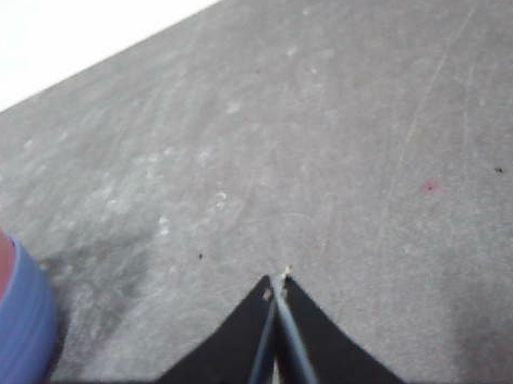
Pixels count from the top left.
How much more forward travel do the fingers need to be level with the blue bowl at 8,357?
11.0 centimeters
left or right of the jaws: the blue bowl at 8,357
left
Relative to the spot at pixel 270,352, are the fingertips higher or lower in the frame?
higher
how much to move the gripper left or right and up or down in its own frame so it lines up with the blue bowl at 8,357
15.1 centimeters left, then 11.4 centimeters down
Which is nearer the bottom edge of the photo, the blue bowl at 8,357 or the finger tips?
the blue bowl at 8,357
